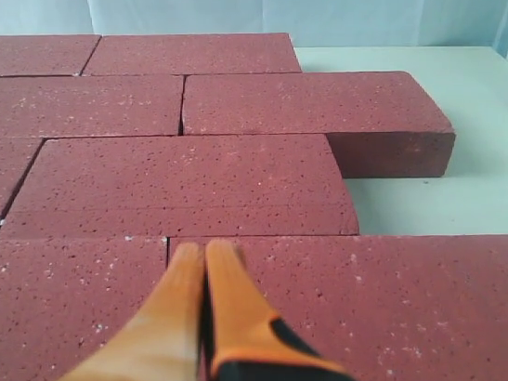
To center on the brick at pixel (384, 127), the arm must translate right.
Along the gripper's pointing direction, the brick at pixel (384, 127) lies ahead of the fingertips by 0.28 meters.
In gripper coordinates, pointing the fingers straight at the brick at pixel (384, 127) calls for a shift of 0.15 meters to the right and 0.04 meters down.
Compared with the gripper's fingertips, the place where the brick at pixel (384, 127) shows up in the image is higher.
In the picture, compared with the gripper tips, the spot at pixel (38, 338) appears lower.
